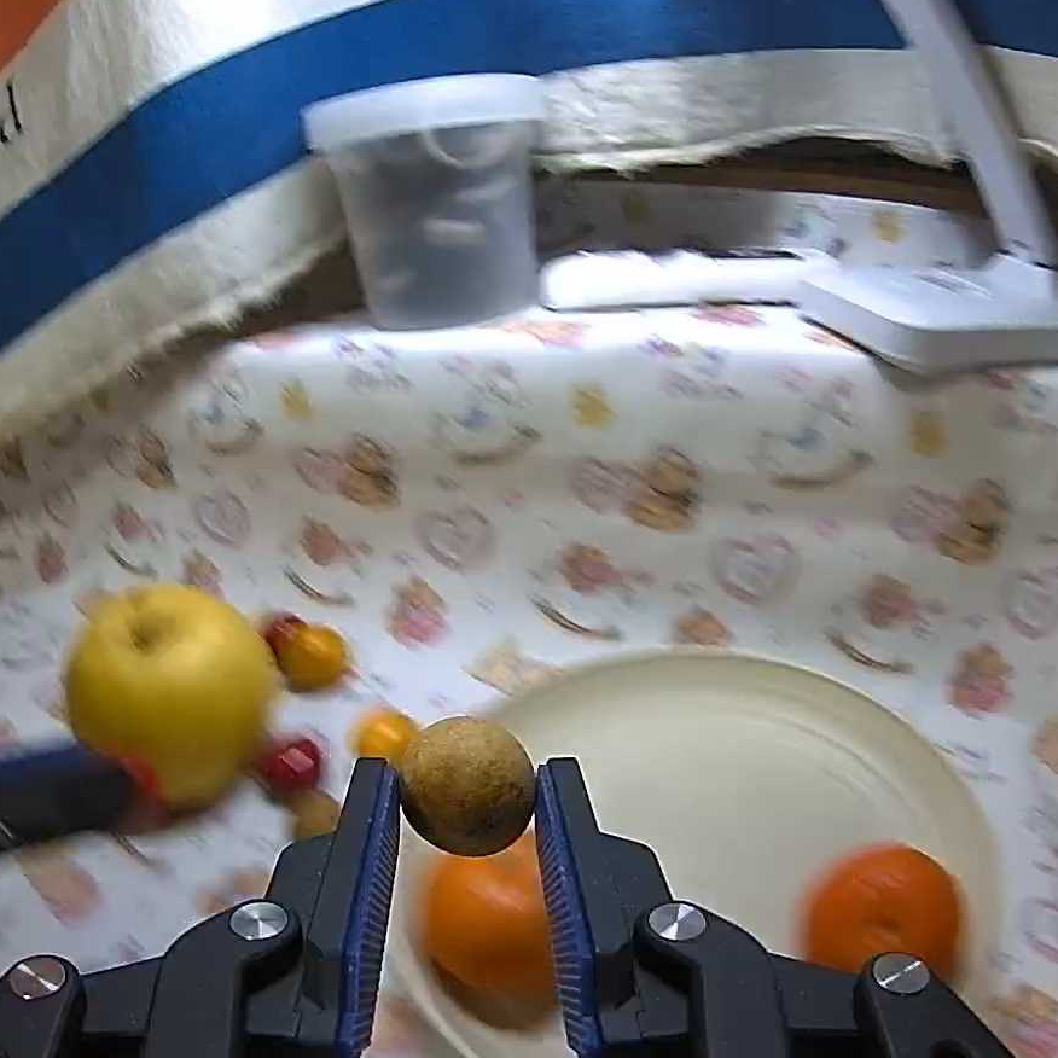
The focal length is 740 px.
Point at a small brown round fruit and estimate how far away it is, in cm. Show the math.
Position in the image: (463, 773)
Edge pixels: (466, 718), (466, 855)
Size in pixels = 855 - 718 = 137 px
Actual size ≈ 2.3 cm
Depth = focal length × actual size / size in pixels = 740 × 2.3 / 137 = 12.4 cm
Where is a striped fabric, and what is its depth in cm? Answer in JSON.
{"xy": [27, 25], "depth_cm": 23.2}
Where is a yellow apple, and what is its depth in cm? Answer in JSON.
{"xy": [167, 675], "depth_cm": 24.8}
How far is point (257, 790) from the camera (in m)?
0.28
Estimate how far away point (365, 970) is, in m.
0.08
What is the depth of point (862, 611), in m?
0.28
